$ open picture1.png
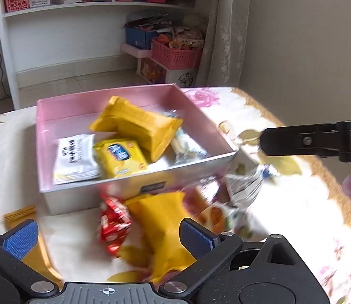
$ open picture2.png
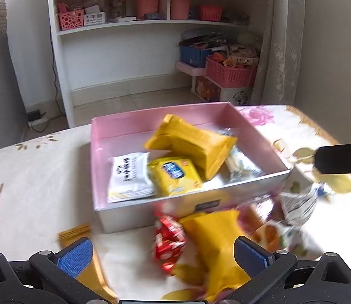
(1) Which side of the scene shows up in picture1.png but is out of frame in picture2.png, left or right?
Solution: right
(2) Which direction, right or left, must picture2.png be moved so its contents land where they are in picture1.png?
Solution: left
